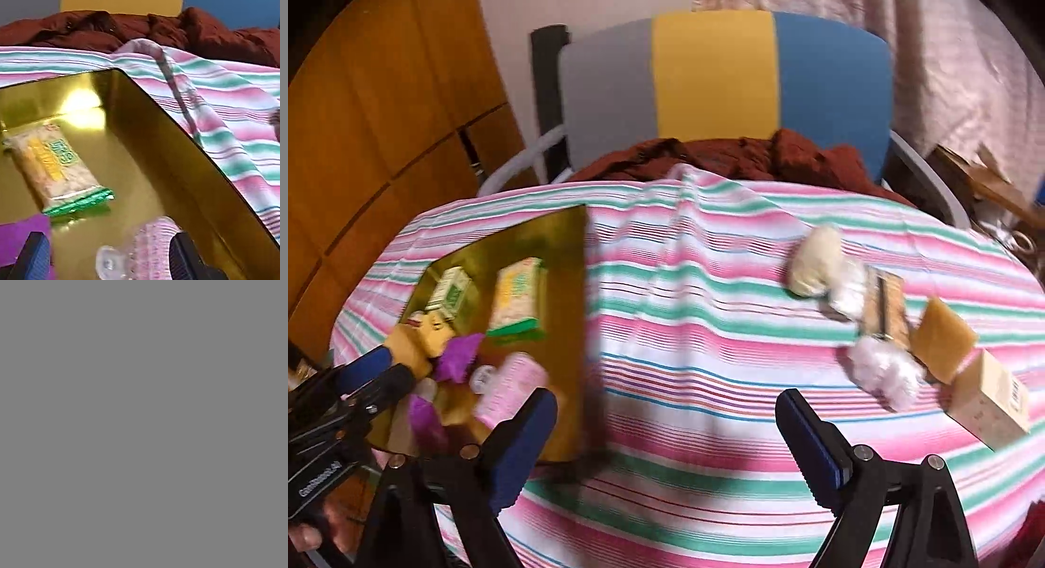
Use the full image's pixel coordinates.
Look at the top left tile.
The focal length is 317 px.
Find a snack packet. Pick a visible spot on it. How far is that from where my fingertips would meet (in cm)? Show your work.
Where the fingertips would meet: pixel (108, 236), depth ≈ 13.1 cm
Snack packet: pixel (54, 166), depth ≈ 27.3 cm
Forward = object depth - fingertip depth = 27.3 - 13.1 = 14.2 cm
Right of the fingertips ≈ -4.7 cm
Down from the fingertips ≈ -2.4 cm
Distance = √(forward² + right² + down²) = √(14.2² + (-4.7)² + (-2.4)²) = 15.1 cm
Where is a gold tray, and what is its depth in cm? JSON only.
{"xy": [224, 186], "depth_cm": 23.2}
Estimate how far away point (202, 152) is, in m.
0.25
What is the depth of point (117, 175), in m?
0.30
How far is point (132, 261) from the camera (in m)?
0.20
